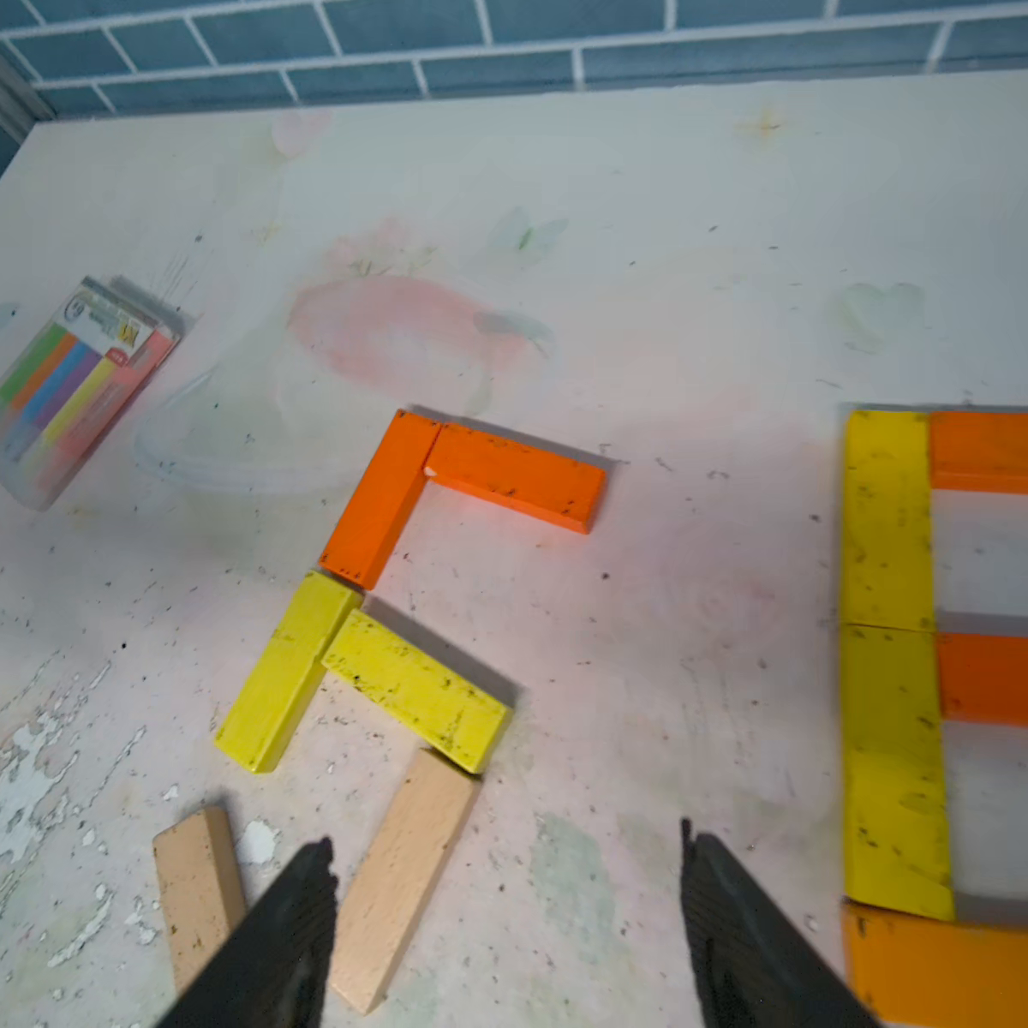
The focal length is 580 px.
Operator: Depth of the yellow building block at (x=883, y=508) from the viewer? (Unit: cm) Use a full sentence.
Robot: The camera sees the yellow building block at (x=883, y=508) at a depth of 23.7 centimetres.
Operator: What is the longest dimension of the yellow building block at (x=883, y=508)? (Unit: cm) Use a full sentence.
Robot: Lengthwise, the yellow building block at (x=883, y=508) comes in at around 8.8 centimetres.
